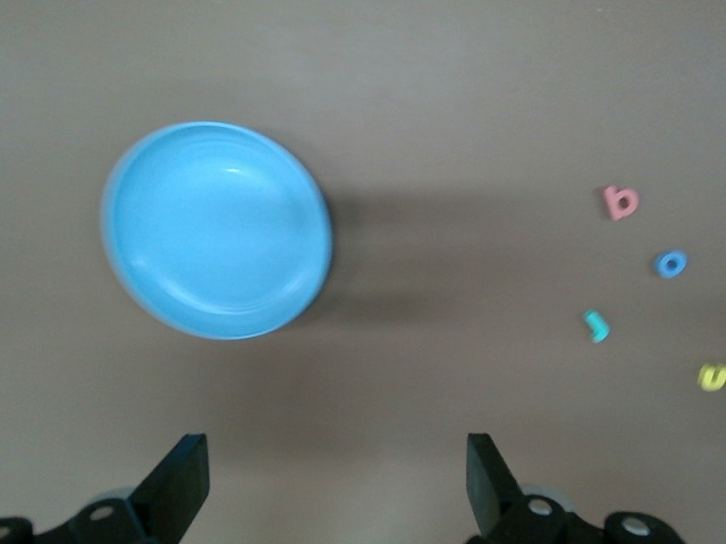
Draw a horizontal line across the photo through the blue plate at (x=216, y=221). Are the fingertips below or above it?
Below.

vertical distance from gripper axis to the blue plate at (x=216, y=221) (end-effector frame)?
Up by 92 mm.

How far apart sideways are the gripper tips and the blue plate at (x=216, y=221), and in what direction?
Left by 128 mm.

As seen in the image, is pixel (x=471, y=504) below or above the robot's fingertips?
Below.

